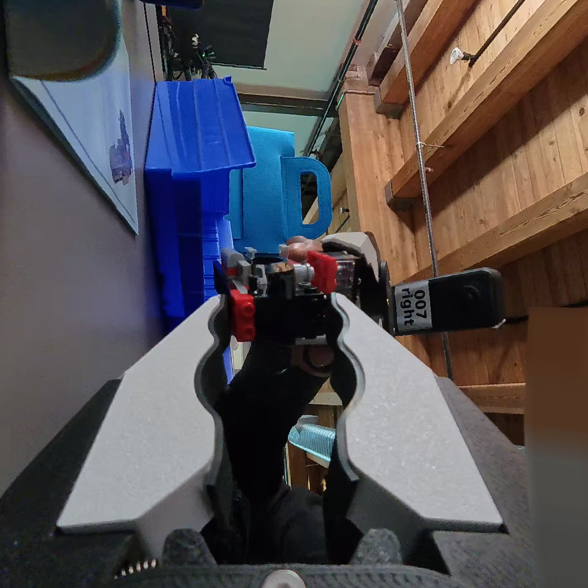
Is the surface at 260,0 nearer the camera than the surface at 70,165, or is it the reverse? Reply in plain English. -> The surface at 70,165 is the nearer one.
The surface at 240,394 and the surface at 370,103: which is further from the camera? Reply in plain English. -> The surface at 370,103 is further away.
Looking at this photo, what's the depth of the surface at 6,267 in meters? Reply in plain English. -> Looks like 0.086 m.
